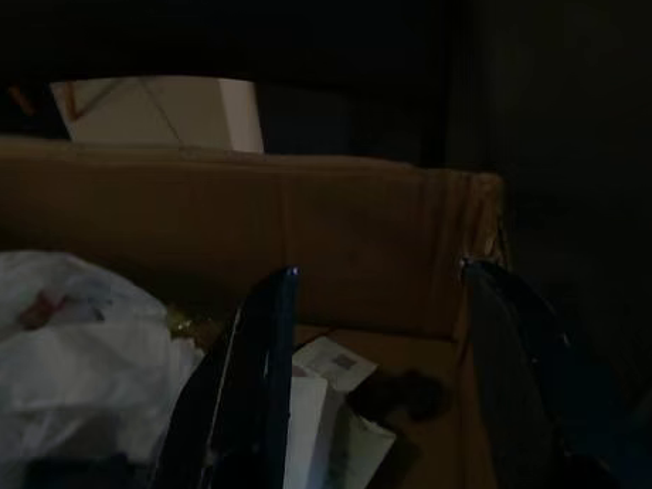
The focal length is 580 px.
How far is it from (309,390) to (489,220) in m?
0.15

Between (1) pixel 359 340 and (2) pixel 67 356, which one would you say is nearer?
(2) pixel 67 356

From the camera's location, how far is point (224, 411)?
73 millimetres

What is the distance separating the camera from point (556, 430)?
0.221ft

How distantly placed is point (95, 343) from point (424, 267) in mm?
214

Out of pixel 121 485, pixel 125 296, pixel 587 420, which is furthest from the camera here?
pixel 125 296

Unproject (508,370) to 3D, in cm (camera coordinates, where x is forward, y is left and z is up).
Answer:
(8.4, -2.6, -1.8)

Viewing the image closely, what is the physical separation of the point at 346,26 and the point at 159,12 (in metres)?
0.14

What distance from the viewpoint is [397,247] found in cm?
39.0

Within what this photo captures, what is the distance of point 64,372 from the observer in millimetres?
322

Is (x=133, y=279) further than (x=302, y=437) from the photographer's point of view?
Yes

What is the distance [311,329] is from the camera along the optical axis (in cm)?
47.1

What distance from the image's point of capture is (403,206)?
36.3cm

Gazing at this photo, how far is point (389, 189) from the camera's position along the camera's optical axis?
0.36 meters

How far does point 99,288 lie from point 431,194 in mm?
235

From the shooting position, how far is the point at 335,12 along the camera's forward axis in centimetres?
41.8

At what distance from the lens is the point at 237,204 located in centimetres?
38.1

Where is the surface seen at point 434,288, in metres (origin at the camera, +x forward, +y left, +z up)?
(0.415, -0.078, -0.031)

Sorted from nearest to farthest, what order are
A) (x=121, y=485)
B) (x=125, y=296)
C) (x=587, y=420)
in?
(x=587, y=420)
(x=121, y=485)
(x=125, y=296)

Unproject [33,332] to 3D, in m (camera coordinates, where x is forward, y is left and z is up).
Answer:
(0.345, 0.170, -0.051)

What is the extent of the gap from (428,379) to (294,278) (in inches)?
13.86

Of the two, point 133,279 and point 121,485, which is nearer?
point 121,485
